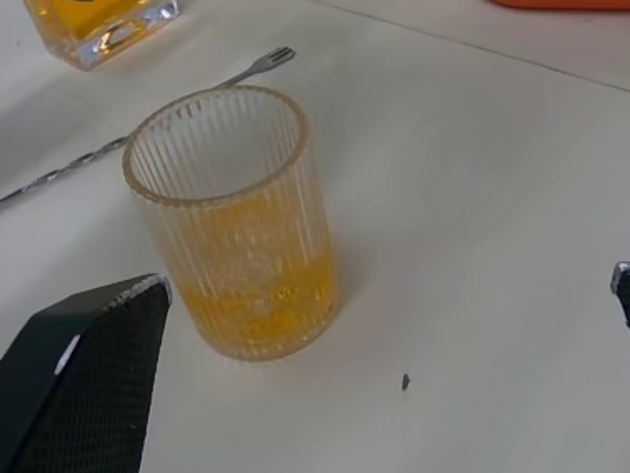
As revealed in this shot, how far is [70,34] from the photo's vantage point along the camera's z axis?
17.69 inches

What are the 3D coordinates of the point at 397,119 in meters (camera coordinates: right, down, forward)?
(0.048, -0.068, 0.382)

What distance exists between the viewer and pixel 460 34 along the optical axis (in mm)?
436

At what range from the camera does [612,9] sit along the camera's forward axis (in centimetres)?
42.2

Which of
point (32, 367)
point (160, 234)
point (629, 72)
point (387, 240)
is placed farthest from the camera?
point (629, 72)

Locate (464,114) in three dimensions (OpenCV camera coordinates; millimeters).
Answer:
(86, -71, 377)

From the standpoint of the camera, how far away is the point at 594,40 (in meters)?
0.409

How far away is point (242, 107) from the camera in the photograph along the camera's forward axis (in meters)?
0.262

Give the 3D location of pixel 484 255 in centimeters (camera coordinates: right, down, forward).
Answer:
(7.8, 0.9, 30.3)

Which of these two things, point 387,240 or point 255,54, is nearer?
point 387,240

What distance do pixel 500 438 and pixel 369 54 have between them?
27.8 centimetres

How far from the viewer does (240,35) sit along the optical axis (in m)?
0.474

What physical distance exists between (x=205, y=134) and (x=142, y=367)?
0.187 meters

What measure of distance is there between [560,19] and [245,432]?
33.9 centimetres

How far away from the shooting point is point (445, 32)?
0.440 metres

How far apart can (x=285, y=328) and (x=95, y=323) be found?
0.199m

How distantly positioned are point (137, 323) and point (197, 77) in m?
0.376

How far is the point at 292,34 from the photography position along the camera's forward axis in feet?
1.531

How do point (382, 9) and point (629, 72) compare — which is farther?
point (382, 9)

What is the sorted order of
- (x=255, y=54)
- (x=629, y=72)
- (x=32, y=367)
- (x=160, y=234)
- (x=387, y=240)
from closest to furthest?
(x=32, y=367), (x=160, y=234), (x=387, y=240), (x=629, y=72), (x=255, y=54)

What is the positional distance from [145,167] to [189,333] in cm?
8.5

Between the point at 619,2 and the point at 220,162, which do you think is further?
the point at 619,2

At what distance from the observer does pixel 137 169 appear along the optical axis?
0.795ft
